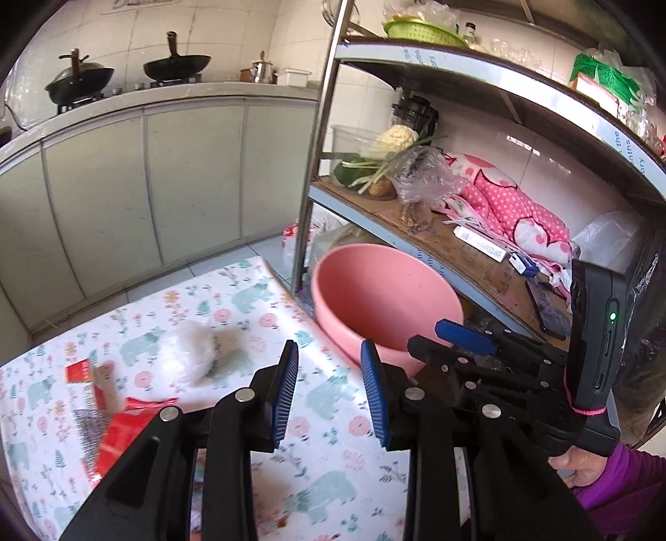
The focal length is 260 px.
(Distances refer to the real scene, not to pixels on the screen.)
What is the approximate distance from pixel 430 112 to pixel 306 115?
0.648 m

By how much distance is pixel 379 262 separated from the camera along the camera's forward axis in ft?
1.447

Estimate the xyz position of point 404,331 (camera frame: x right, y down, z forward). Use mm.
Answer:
(142, 92, 475)

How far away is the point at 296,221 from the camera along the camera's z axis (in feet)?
4.470

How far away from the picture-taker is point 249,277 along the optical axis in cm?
35.8

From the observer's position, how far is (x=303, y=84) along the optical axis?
0.835 meters

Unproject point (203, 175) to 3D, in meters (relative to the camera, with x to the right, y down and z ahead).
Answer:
(-0.492, -0.417, 0.843)

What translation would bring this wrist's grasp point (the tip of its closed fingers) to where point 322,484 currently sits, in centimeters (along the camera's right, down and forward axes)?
(-0.7, 14.7, 4.9)

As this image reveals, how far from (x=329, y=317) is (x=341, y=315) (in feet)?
0.646

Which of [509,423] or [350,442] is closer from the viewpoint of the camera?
[509,423]

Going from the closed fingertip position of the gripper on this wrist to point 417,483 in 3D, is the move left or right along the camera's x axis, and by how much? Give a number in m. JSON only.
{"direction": "right", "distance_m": 0.020}

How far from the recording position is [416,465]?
50 millimetres

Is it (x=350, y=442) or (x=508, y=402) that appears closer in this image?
(x=508, y=402)

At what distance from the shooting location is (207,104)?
66.9 cm

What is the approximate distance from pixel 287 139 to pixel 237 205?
36.8 centimetres

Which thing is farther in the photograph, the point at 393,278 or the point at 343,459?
the point at 393,278

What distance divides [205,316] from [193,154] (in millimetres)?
775

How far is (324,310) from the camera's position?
0.971 ft

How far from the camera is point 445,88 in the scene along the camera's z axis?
23.23 inches

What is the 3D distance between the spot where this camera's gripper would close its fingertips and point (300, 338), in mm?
176

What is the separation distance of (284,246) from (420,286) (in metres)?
0.773

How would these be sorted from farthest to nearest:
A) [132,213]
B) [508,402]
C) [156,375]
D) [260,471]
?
[132,213] > [156,375] > [260,471] > [508,402]

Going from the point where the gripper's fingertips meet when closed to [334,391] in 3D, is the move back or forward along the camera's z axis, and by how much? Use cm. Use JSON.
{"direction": "forward", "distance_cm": 12.9}

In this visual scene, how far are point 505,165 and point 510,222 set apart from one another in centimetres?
20.4

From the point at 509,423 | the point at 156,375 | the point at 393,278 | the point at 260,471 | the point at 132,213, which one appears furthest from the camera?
the point at 132,213

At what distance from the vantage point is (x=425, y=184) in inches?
18.87

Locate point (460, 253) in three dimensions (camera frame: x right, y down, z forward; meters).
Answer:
(0.260, -0.059, 0.466)
